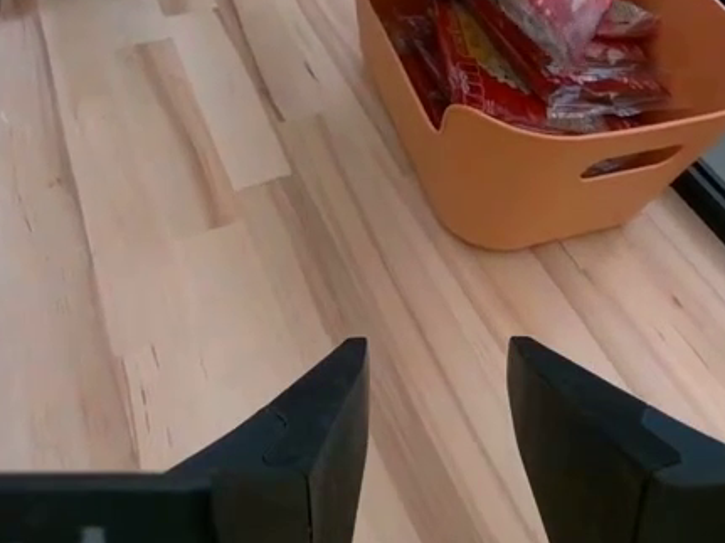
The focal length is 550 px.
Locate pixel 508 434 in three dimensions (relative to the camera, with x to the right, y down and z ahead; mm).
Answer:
(76, 85, 280)

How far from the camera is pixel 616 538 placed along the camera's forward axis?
0.064 meters

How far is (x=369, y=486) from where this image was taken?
263mm

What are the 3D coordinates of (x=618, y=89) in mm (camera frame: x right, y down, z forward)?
(153, -109, 315)

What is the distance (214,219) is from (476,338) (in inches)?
7.01

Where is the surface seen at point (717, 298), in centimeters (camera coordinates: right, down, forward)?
(22.6, 1.7, 33.2)

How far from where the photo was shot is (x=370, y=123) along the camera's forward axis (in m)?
0.401

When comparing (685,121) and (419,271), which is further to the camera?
(419,271)

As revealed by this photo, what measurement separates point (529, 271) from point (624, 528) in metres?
0.285

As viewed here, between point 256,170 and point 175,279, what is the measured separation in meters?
0.096

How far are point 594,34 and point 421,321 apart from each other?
20.5cm

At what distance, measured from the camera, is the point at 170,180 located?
0.364 m

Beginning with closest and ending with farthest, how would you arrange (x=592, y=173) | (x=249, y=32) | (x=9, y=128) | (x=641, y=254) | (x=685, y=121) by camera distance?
(x=685, y=121), (x=592, y=173), (x=641, y=254), (x=9, y=128), (x=249, y=32)

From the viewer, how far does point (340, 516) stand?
76 millimetres

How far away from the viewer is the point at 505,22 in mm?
331

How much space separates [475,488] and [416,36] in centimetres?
31.1

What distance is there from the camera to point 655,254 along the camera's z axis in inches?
13.70

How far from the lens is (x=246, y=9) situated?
1.541 feet

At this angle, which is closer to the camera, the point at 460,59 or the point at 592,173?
the point at 592,173

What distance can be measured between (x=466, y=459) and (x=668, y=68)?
0.908 ft

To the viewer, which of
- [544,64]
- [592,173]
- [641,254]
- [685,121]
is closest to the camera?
[685,121]

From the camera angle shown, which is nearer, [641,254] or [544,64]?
[544,64]

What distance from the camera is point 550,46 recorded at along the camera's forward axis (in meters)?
0.303
